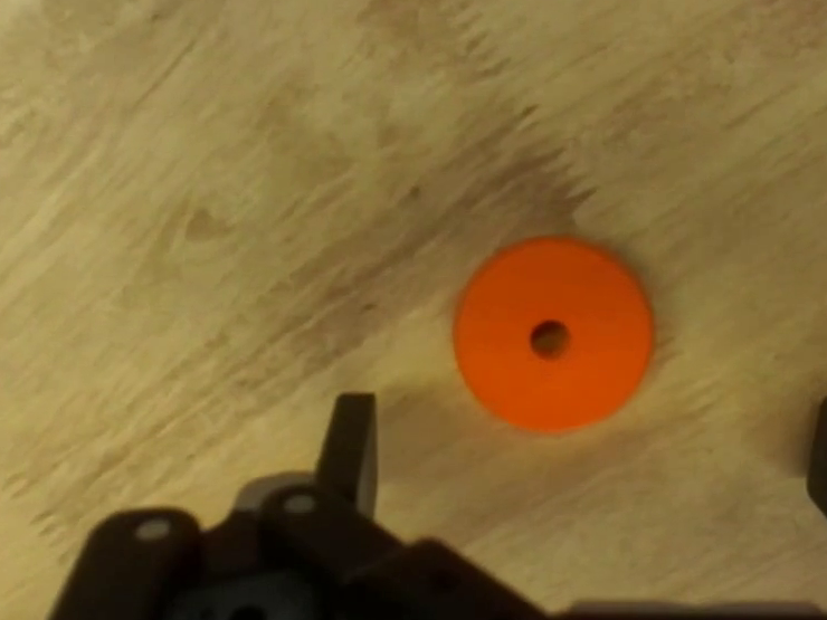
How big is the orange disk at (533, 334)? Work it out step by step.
Real size ≈ 3.7 cm
Edges: (454, 334), (653, 334)
Size in pixels = 653 − 454 = 199 px
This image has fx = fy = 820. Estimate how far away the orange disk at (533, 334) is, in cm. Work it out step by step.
Distance = focal length × real size / size in pixels = 820 × 3.7 / 199 = 15.2 cm
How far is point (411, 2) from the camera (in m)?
0.152
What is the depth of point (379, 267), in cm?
16.2
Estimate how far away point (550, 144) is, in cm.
15.5
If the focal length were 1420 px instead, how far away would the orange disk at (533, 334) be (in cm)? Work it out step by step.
Distance = focal length × real size / size in pixels = 1420 × 3.7 / 199 = 26.4 cm
